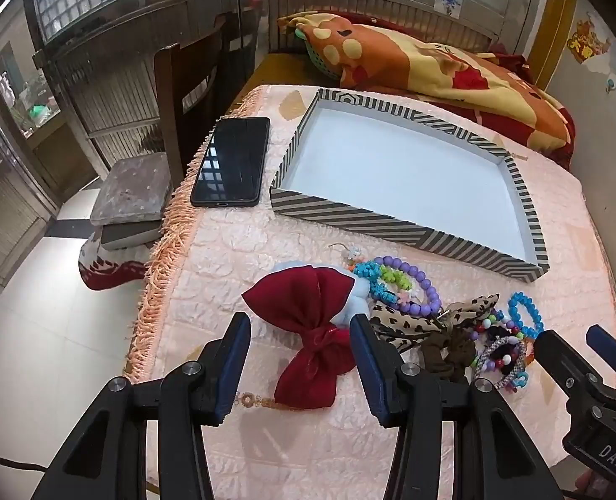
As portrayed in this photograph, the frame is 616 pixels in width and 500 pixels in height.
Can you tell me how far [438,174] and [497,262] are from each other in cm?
14.1

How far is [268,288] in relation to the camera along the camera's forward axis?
0.150 m

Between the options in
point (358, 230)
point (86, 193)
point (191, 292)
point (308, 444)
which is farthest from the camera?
point (86, 193)

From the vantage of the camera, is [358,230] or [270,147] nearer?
[358,230]

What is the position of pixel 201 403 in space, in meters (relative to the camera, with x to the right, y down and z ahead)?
(-0.032, 0.047, 0.064)

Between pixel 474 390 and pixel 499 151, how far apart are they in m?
0.417

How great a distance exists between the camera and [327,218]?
0.238 meters

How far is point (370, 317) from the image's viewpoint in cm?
18.9

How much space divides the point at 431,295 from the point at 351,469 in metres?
0.163

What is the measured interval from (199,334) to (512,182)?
0.452m

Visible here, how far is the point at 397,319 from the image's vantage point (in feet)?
0.614

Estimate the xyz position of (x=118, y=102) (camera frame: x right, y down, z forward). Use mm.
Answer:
(-673, -541, 629)

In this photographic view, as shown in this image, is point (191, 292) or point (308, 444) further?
point (191, 292)

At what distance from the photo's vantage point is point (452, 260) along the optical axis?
0.238 metres

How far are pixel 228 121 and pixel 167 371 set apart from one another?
1.036ft

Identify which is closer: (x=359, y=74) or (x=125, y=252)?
(x=359, y=74)

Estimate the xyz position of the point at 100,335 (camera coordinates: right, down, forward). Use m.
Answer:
(-0.943, 0.385, 0.852)

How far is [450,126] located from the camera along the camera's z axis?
319 millimetres

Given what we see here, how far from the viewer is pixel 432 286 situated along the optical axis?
217 millimetres

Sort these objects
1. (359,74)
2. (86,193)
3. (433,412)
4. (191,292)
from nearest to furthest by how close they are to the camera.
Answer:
1. (433,412)
2. (191,292)
3. (359,74)
4. (86,193)

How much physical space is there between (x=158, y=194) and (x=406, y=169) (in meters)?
0.604

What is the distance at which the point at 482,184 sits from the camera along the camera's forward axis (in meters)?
0.304

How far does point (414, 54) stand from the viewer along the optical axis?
30.8 centimetres
